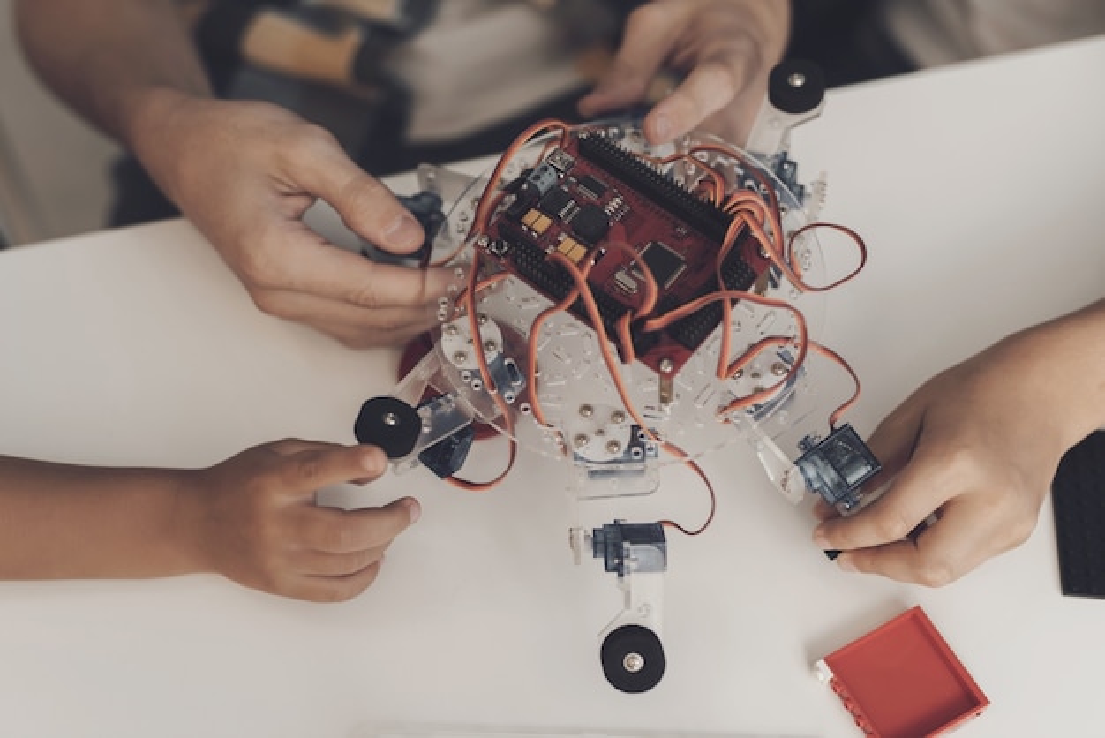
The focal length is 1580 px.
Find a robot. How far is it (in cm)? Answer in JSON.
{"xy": [631, 332], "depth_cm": 68.1}
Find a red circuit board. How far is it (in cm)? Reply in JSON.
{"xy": [646, 232], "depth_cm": 70.0}
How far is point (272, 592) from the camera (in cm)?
75.8
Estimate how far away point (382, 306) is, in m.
0.78
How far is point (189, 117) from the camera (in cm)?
83.8
